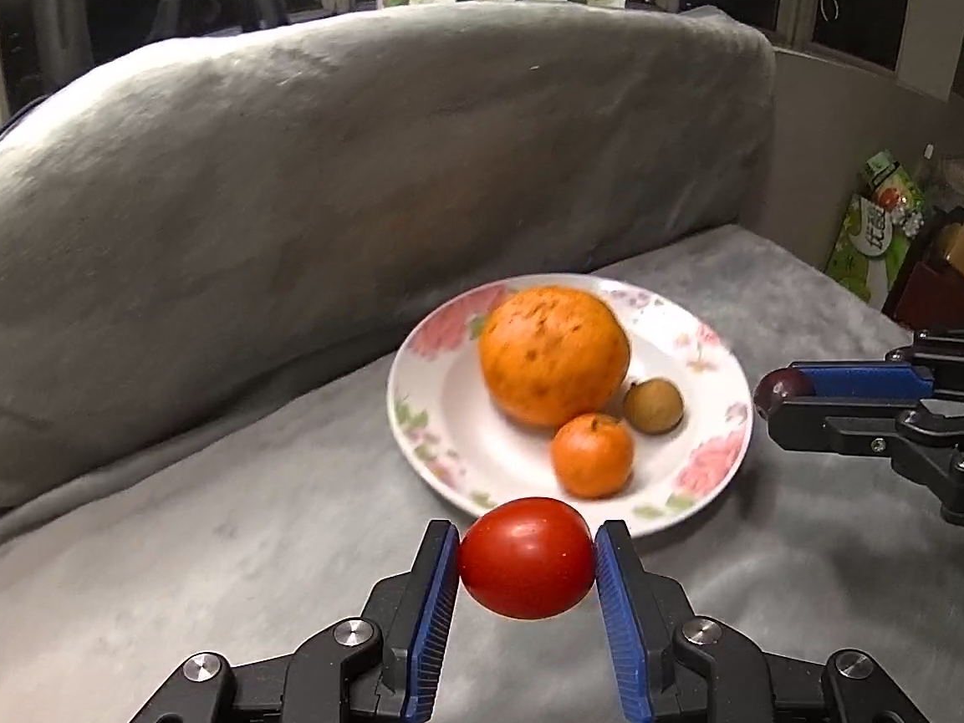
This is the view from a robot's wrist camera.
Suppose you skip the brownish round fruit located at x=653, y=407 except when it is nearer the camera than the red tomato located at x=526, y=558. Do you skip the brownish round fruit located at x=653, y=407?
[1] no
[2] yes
2
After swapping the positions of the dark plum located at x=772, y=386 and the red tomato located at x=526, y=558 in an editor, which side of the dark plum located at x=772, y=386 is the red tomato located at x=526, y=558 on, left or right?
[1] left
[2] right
2
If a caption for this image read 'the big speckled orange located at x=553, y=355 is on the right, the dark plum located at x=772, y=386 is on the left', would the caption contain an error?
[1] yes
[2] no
1
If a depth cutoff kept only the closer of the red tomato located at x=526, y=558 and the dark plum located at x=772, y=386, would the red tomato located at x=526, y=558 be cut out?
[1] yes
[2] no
2
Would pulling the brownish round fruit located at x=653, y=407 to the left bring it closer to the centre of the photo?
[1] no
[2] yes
2
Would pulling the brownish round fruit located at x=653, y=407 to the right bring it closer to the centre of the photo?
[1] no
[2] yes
1
